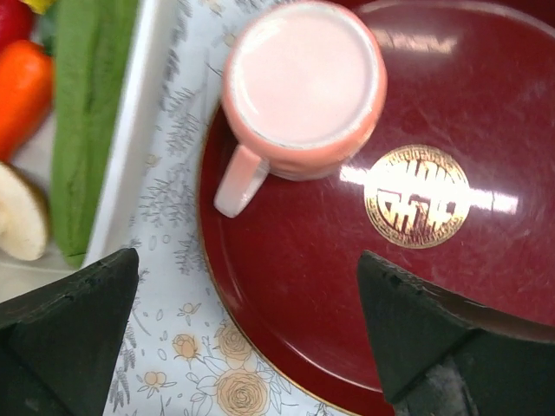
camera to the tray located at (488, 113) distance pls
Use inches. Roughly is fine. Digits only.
10
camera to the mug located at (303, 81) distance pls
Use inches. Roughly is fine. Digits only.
7
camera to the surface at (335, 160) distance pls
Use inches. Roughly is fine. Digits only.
8
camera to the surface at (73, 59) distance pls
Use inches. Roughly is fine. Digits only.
8
